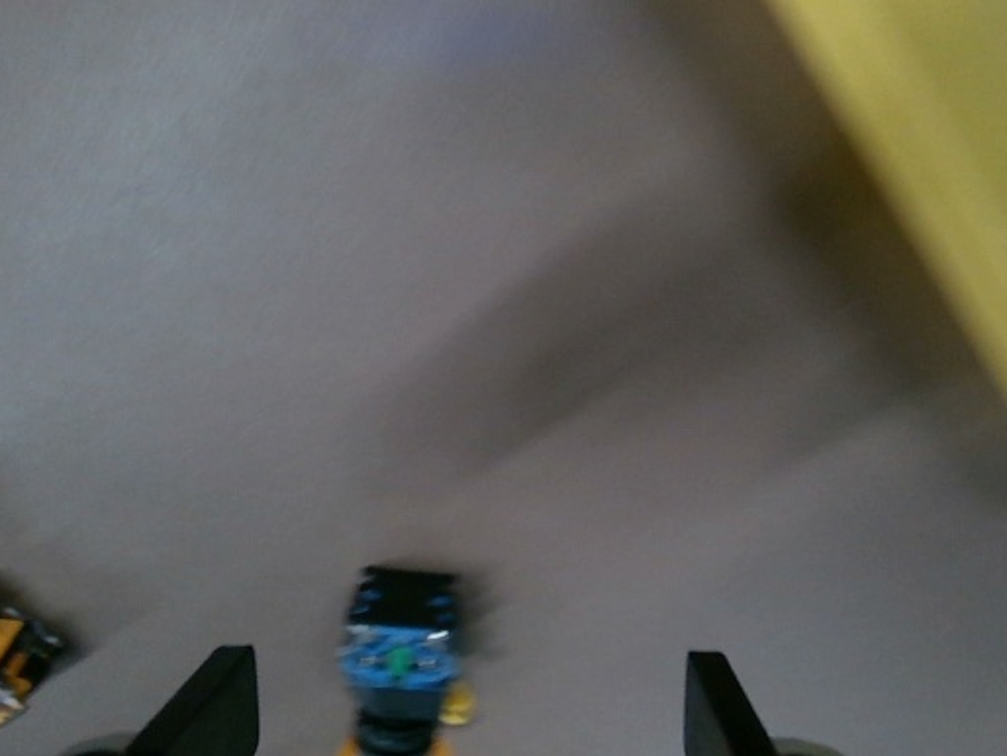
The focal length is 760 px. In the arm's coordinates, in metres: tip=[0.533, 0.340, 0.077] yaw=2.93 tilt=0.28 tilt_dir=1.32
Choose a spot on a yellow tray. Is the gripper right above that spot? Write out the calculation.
Yellow tray: at (980, 49)
Going straight down, the gripper lands at: (495, 482)
Gap right in the picture ≈ 0.126 m
Gap up in the picture ≈ 0.124 m
Picture right, in the arm's axes = (cos(yaw), sin(yaw)) = (cos(2.93), sin(2.93)) = (-0.978, 0.210)
Picture up, in the arm's axes = (-sin(yaw), cos(yaw)) = (-0.210, -0.978)
Move = gap right × picture right + gap up × picture up = 0.126 × (-0.978, 0.210) + 0.124 × (-0.210, -0.978) = (-0.149, -0.095) m
Target = tip + move = (0.533, 0.340) + (-0.149, -0.095) = (0.384, 0.245) m
Distance to move = √((-0.149)² + (-0.095)²) = 0.177 m
Lined up (within 0.02 m)? 0.177 ≥ 0.02, so no
